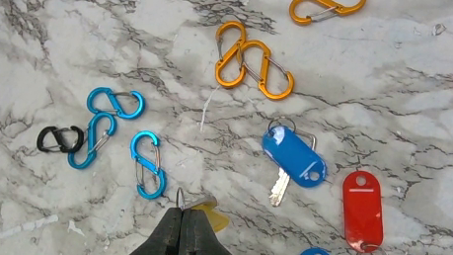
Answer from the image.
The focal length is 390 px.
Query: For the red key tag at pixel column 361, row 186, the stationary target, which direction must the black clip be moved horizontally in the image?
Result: Right
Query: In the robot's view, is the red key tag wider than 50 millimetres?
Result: No
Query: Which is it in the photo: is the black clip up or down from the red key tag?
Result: Up
